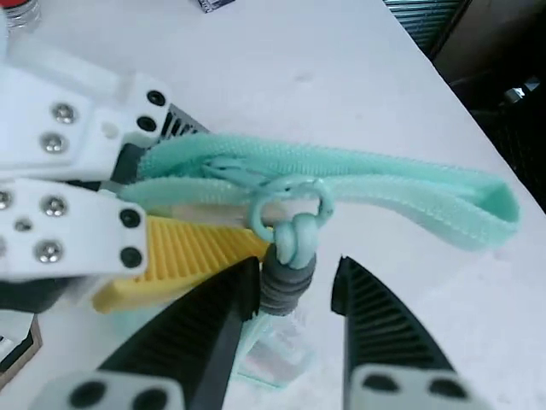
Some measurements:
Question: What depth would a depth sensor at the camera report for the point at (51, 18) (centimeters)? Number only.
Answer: 35.9

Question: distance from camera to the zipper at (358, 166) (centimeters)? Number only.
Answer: 11.9

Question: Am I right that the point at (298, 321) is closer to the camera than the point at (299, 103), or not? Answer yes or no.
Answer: Yes

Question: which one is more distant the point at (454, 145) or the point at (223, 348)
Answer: point at (454, 145)

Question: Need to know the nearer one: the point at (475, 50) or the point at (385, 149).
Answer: point at (385, 149)

